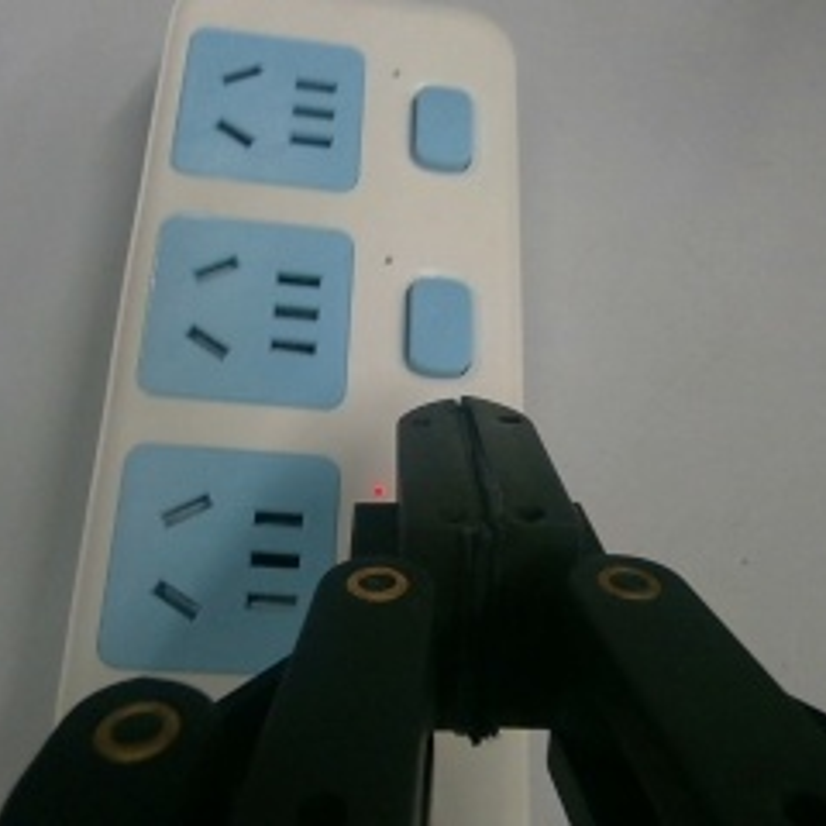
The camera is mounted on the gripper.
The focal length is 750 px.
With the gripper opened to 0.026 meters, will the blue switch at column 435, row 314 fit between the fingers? yes
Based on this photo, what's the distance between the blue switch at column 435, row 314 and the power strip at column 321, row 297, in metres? 0.021
